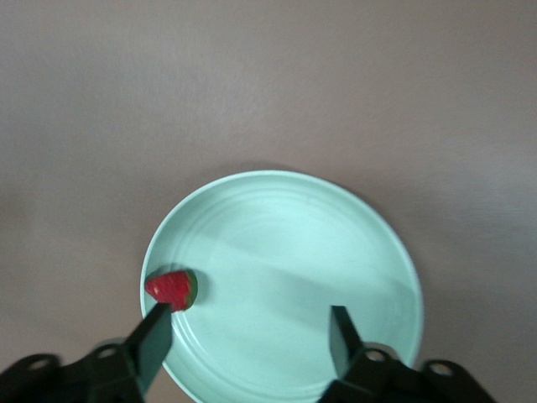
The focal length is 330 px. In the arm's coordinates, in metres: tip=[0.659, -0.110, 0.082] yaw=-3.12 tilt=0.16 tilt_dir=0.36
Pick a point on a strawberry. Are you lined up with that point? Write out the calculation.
Strawberry: pixel (174, 287)
Spot straight below the gripper: (274, 272)
Gap right in the image ~ -0.073 m
Gap up in the image ~ -0.007 m
Image right, in the arm's axes = (cos(yaw), sin(yaw)) = (cos(-3.12), sin(-3.12)) = (-1.000, -0.022)
Image up, in the arm's axes = (-sin(yaw), cos(yaw)) = (0.022, -1.000)
Move = gap right * image right + gap up * image up = -0.073 * (-1.000, -0.022) + (-0.007) * (0.022, -1.000) = (0.073, 0.009) m
Goal = tip + move = (0.659, -0.110) + (0.073, 0.009) = (0.732, -0.101) m
Length of the move = sqrt(0.073**2 + 0.009**2) = 0.074 m
Lined up (within 0.02 m)? 0.074 >= 0.02, so no
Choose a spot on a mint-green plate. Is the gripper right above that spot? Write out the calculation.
Mint-green plate: pixel (280, 245)
Spot straight below the gripper: (274, 272)
Gap right in the image ~ 0.005 m
Gap up in the image ~ 0.022 m
Image right, in the arm's axes = (cos(yaw), sin(yaw)) = (cos(-3.12), sin(-3.12)) = (-1.000, -0.022)
Image up, in the arm's axes = (-sin(yaw), cos(yaw)) = (0.022, -1.000)
Move = gap right * image right + gap up * image up = 0.005 * (-1.000, -0.022) + 0.022 * (0.022, -1.000) = (-0.005, -0.022) m
Goal = tip + move = (0.659, -0.110) + (-0.005, -0.022) = (0.654, -0.132) m
Length of the move = sqrt((-0.005)**2 + (-0.022)**2) = 0.023 m
Lined up (within 0.02 m)? 0.023 >= 0.02, so no
